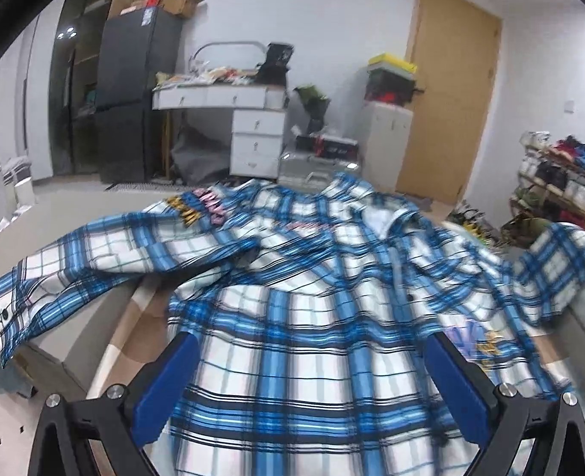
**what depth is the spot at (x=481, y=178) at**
Approximately 1.66 meters.

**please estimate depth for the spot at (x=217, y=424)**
Approximately 0.15 meters.

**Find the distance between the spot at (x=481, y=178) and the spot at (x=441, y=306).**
Approximately 1.98 meters.

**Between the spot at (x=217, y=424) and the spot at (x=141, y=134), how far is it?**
Approximately 1.85 meters.

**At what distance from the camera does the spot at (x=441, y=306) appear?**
Approximately 0.29 meters.

